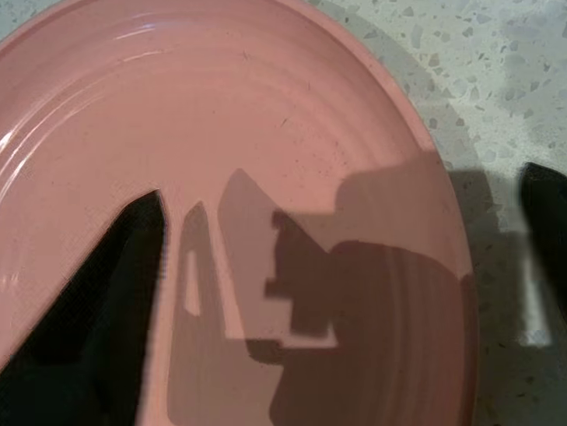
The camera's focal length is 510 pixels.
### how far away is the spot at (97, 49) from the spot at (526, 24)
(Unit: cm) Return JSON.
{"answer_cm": 13.3}

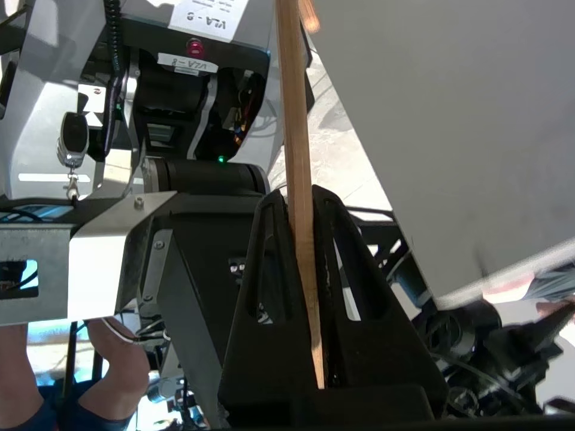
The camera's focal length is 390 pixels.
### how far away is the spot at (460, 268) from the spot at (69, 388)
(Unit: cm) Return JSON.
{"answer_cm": 159.3}

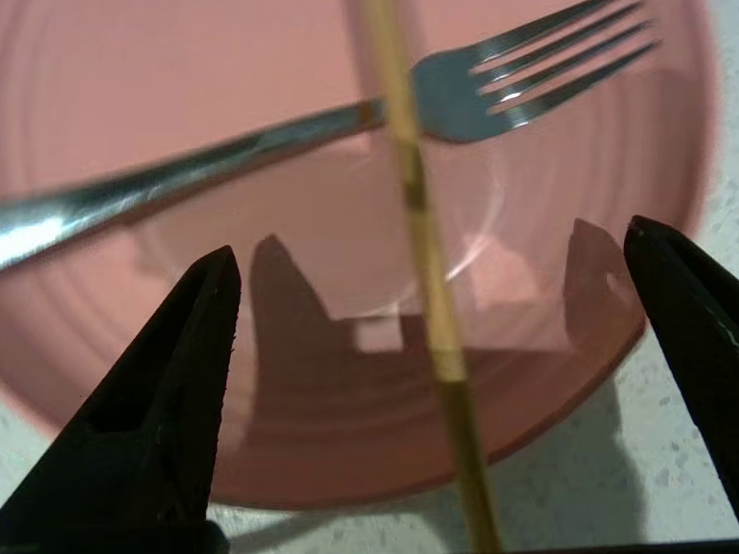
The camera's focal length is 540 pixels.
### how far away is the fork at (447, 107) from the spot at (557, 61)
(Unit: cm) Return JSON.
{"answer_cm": 3.3}

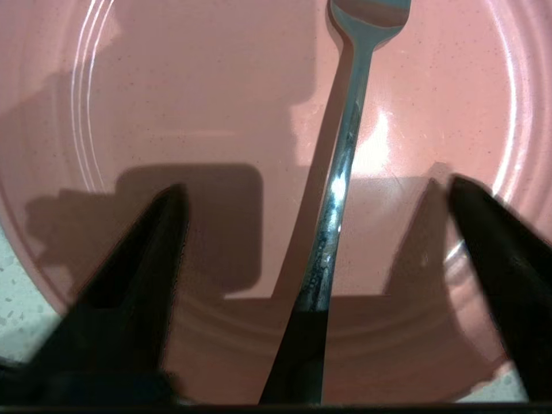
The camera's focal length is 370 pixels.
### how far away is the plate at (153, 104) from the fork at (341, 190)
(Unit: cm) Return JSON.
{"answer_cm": 6.7}

